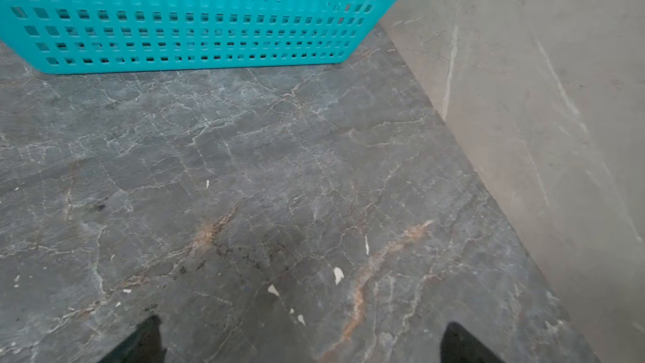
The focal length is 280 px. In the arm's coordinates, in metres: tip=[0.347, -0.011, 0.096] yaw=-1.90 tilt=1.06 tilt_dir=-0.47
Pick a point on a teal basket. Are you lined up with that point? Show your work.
Teal basket: at (179, 7)
Where the gripper would land if it went straight down: (266, 349)
Offset right in the image ≈ -0.080 m
Offset up in the image ≈ 0.185 m
Image right, in the arm's axes = (cos(yaw), sin(yaw)) = (cos(-1.90), sin(-1.90)) = (-0.323, -0.946)
Image up, in the arm's axes = (-sin(yaw), cos(yaw)) = (0.946, -0.323)
Move = offset right · image right + offset up · image up = -0.080 · (-0.323, -0.946) + 0.185 · (0.946, -0.323) = (0.201, 0.016) m
Target = tip + move = (0.347, -0.011) + (0.201, 0.016) = (0.548, 0.005) m
Distance to move = √(0.201² + 0.016²) = 0.202 m
Lined up (within 0.02 m)? 0.202 ≥ 0.02, so no
